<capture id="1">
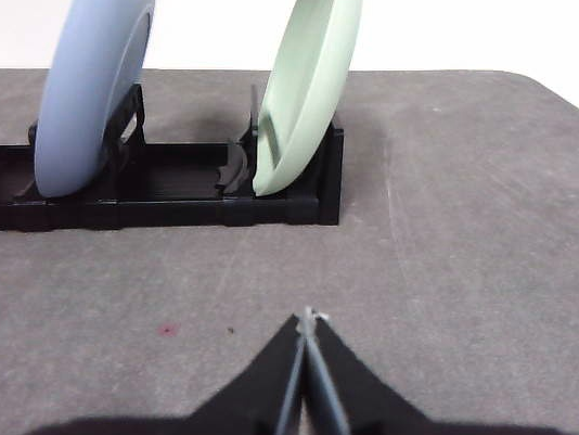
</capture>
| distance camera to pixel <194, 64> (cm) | 73 |
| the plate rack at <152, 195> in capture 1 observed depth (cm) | 41 |
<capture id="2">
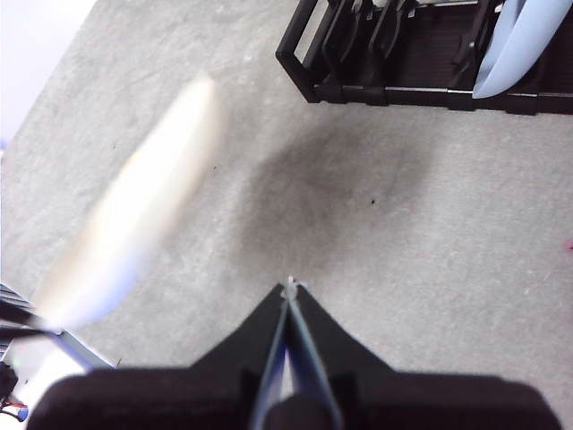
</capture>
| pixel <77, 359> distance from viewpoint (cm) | 48 |
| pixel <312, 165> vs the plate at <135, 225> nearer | plate at <135, 225> |
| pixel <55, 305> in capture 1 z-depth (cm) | 31 |
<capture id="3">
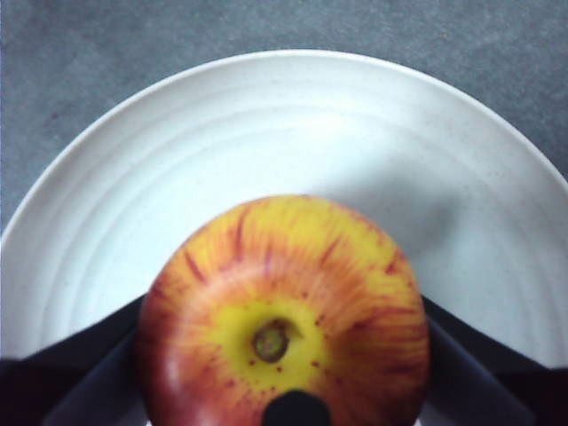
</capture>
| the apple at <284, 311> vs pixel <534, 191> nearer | apple at <284, 311> |
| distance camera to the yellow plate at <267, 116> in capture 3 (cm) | 15 |
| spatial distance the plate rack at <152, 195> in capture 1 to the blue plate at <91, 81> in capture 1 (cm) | 13 |
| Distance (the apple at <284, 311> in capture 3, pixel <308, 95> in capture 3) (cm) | 9 |
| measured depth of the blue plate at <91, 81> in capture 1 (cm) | 30 |
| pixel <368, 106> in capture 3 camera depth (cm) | 14 |
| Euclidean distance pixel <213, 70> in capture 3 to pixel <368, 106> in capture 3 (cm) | 6 |
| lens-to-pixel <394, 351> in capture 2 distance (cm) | 32 |
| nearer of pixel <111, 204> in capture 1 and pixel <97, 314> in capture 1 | pixel <97, 314> in capture 1 |
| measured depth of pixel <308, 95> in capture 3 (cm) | 14 |
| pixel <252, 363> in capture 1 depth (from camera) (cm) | 10 |
